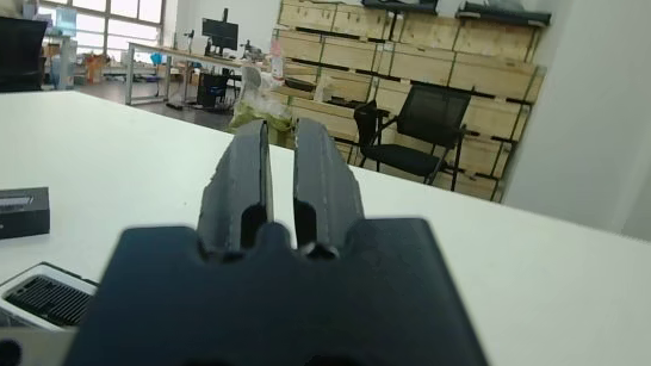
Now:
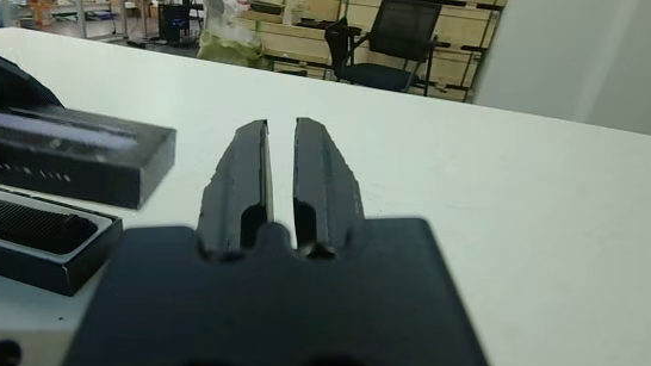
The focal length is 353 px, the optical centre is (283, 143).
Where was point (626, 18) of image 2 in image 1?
out of view
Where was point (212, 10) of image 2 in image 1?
[249, 83]
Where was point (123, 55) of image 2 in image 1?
[168, 127]
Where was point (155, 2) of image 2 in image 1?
[197, 71]
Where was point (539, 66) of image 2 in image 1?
[572, 164]
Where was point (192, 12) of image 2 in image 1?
[230, 82]
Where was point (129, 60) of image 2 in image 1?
[173, 132]
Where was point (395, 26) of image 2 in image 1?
[423, 112]
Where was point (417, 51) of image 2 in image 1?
[446, 138]
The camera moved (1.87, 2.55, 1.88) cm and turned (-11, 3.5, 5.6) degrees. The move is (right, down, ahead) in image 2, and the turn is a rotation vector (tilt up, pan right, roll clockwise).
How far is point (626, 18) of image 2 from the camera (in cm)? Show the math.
Same point in image 1: out of view, so can't triangulate
Estimated depth ≈ 193.0 cm
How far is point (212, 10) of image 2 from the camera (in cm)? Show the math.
Same point in image 1: (249, 83)
Lens distortion: small
Corrected for the turn = (249, 83) rotated by (11, -3.5, -5.6) degrees = (215, 14)
Disparity in y = 14 - 10 = 4 px, too small to triangulate
Estimated depth ≈ 283.5 cm
